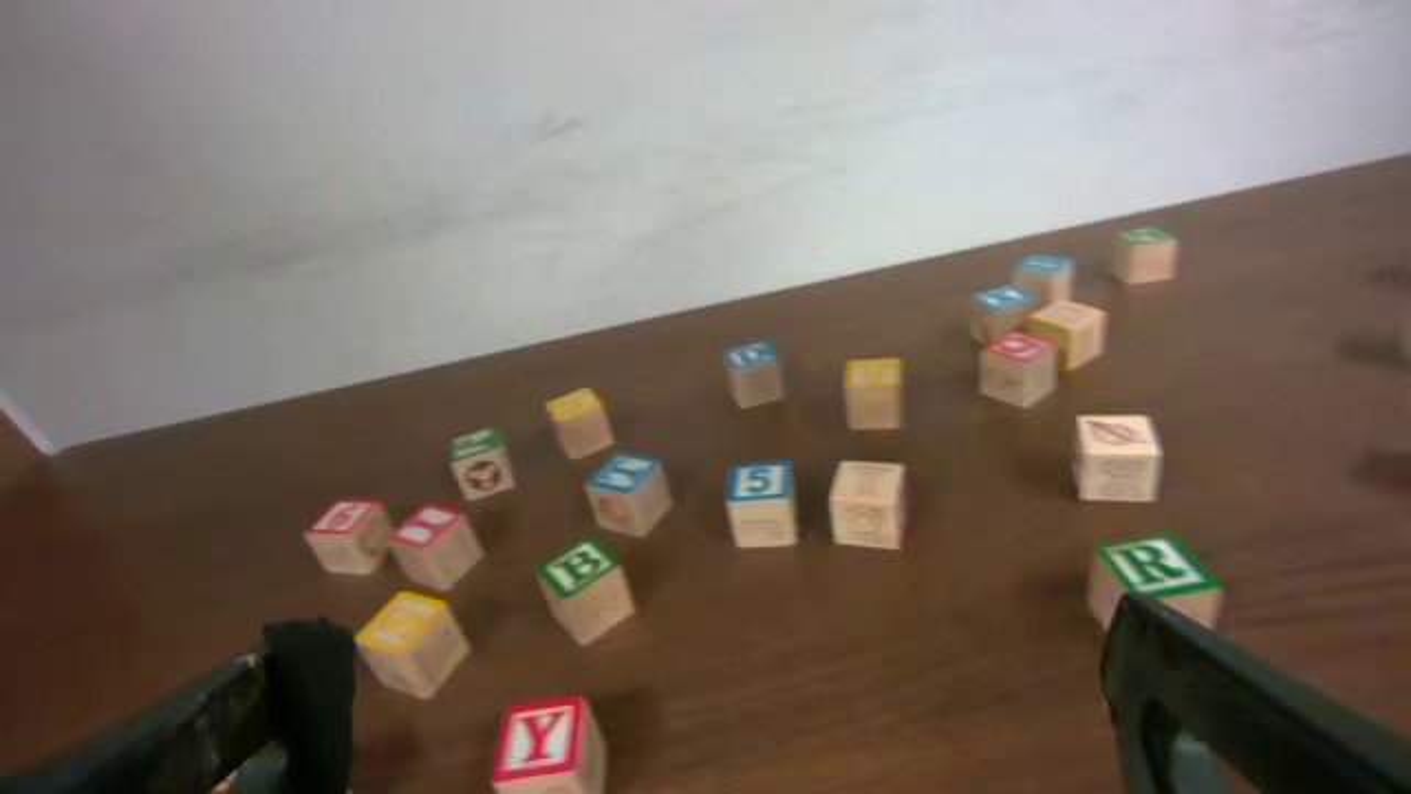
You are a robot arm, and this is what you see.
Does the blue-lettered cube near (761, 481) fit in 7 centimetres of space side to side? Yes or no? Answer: Yes.
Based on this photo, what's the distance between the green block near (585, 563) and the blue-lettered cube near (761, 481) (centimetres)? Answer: Approx. 9 centimetres.
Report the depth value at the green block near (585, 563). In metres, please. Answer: Approx. 0.32 metres.
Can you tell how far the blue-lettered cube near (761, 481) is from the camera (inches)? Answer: Approx. 14 inches.
